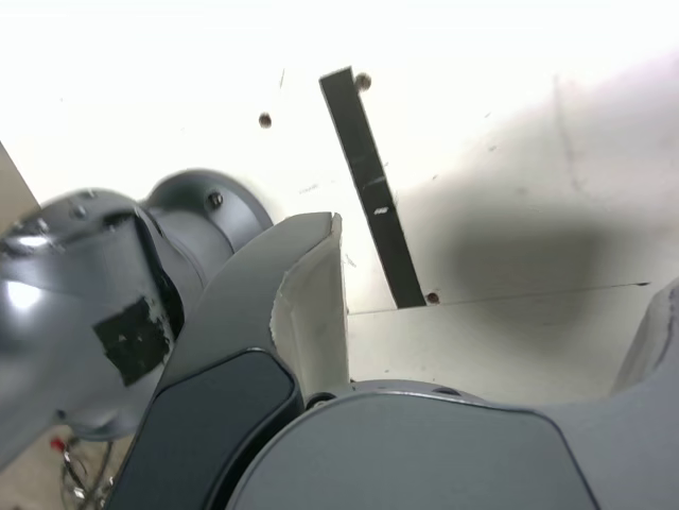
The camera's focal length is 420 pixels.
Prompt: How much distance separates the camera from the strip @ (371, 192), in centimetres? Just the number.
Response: 24.4

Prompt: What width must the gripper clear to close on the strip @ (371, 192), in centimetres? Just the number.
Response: 1.9

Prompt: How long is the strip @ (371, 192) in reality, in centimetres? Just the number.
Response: 14.9

